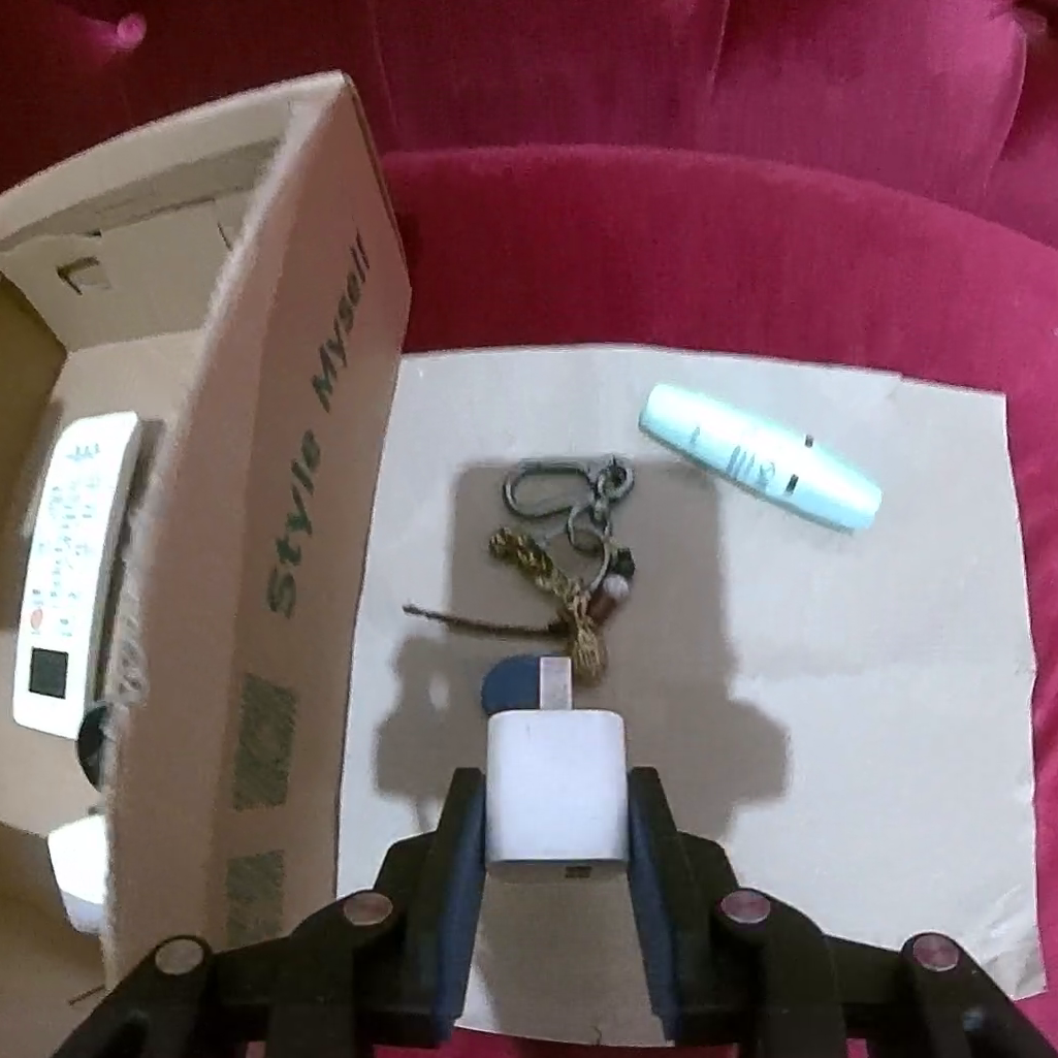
Question: Can you tell whether the white charger block is broader than 0.04 m? Answer in JSON.
Answer: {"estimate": false}

Question: How far from the cardboard sheet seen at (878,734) is the white charger block seen at (558,791) in metres? Answer in JSON.
Answer: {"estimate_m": 0.140}

Question: Which is nearer to the camera, would you say: the cardboard sheet or the white charger block? Answer in JSON.
Answer: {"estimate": "white charger block"}

